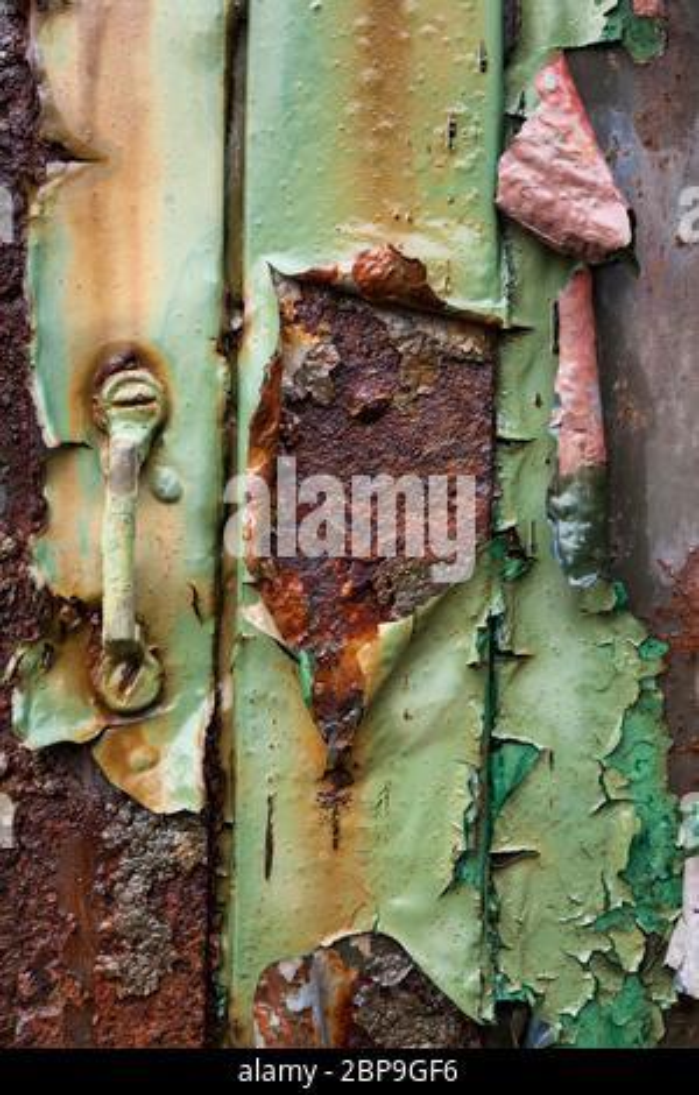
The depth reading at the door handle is 0.701 m.
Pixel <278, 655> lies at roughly 0.724 m from the camera.
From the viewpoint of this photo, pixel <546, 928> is 0.732 m away.
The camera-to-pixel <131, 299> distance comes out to 0.717 m.
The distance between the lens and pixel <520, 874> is 0.732 m.
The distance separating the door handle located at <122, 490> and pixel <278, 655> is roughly 0.085 m.
